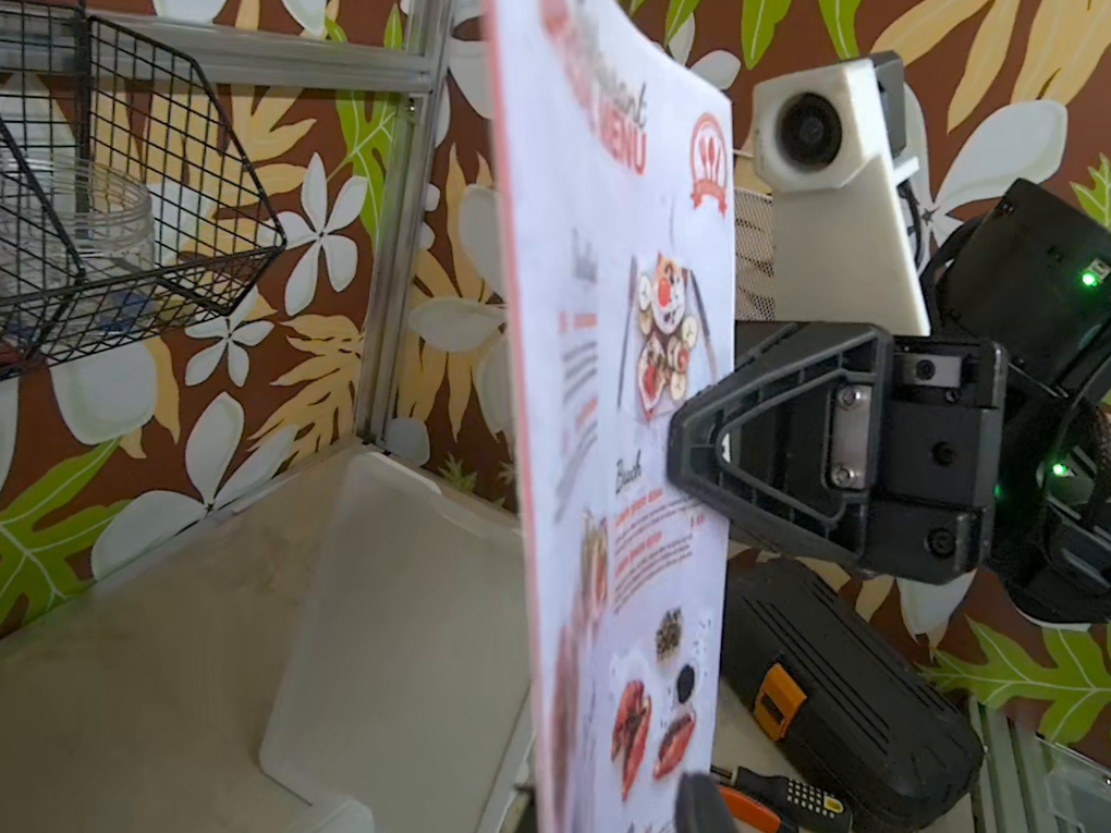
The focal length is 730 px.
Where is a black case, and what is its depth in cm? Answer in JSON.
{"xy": [842, 694], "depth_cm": 61.9}
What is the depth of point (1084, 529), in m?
0.28
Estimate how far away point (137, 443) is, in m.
0.59
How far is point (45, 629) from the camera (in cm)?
53.6
